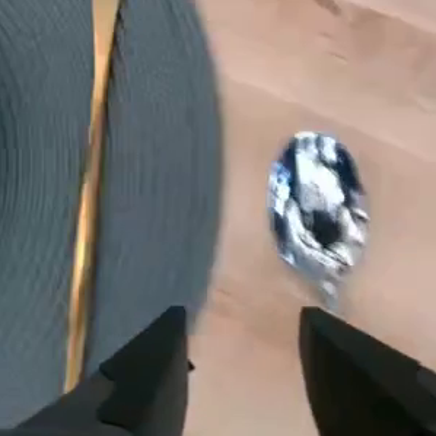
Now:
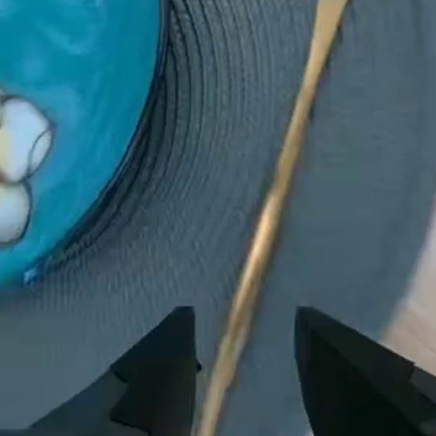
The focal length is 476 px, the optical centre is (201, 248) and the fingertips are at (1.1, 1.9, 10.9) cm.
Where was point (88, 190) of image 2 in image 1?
out of view
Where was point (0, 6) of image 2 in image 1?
out of view
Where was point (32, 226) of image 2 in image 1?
out of view
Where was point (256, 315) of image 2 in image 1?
[93, 310]
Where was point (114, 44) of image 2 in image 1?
out of view
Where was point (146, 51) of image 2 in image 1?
out of view
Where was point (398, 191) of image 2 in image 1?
[190, 175]
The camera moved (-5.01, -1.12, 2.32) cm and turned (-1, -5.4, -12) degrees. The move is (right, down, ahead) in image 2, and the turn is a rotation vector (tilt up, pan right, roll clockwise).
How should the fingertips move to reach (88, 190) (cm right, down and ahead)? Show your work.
Same point in image 1: out of view, so can't triangulate
Estimated depth ~ 18.6 cm
Right of the camera = (x - centre x) * depth / focal length = (88 - 201) * 18.6 / 476 = -4.4 cm
Down from the camera = (y - centre y) * depth / focal length = (190 - 248) * 18.6 / 476 = -2.3 cm
From the fingertips = (right, down, depth) - fingertips = (-4.4, -2.3, 18.6) - (1.1, 1.9, 10.9) = (-5.5, -4.2, 7.7) cm
If I closed now, would that point be between the fingertips? no
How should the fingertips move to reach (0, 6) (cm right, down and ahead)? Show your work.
Same point in image 1: out of view, so can't triangulate
Estimated depth ~ 21.3 cm
Right of the camera = (x - centre x) * depth / focal length = (0 - 201) * 21.3 / 476 = -9.0 cm
Down from the camera = (y - centre y) * depth / focal length = (6 - 248) * 21.3 / 476 = -10.8 cm
From the fingertips = (right, down, depth) - fingertips = (-9.0, -10.8, 21.3) - (1.1, 1.9, 10.9) = (-10.1, -12.7, 10.4) cm
If I closed now, would that point be between the fingertips? no
